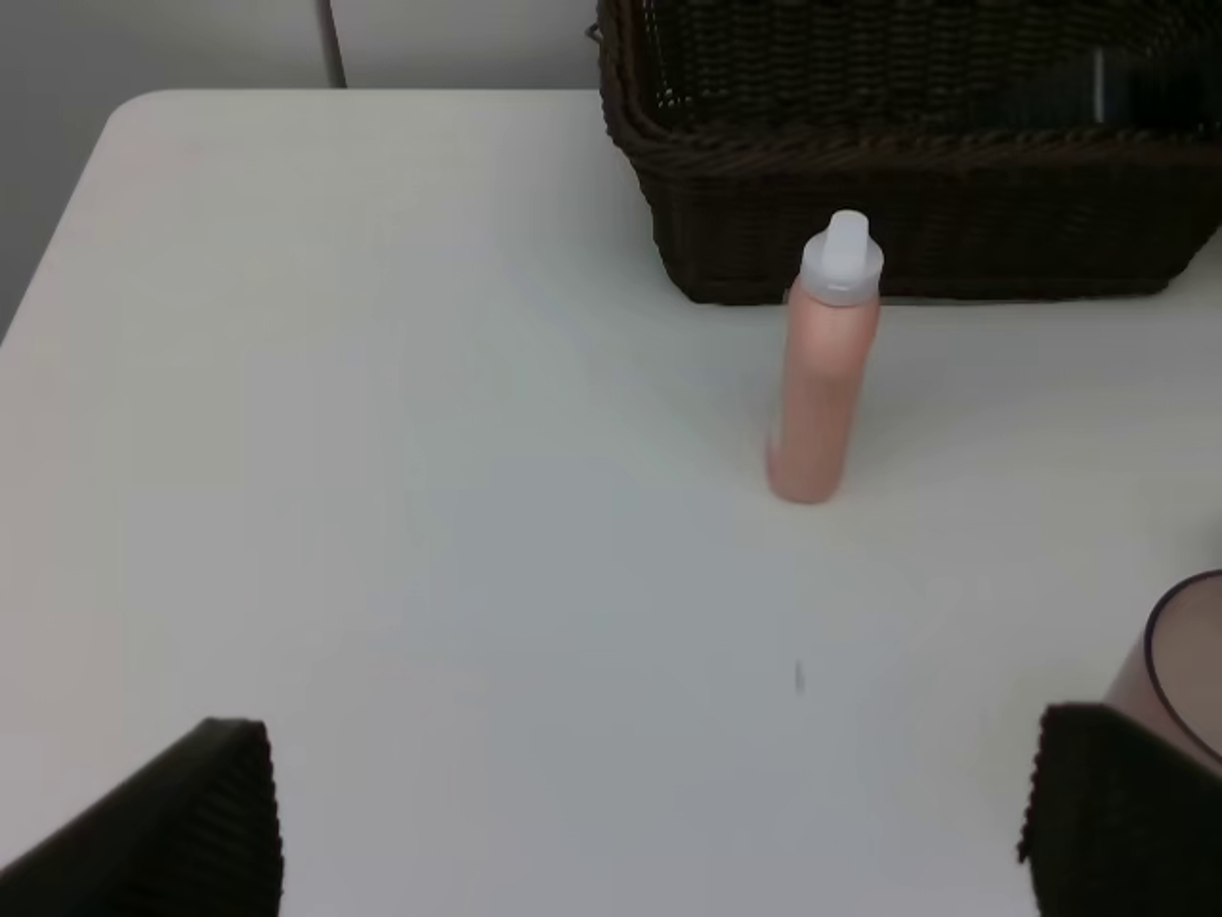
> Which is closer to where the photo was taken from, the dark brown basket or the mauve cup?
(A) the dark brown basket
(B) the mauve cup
B
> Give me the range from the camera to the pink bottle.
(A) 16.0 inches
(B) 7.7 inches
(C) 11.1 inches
A
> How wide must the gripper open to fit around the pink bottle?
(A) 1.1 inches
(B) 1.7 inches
A
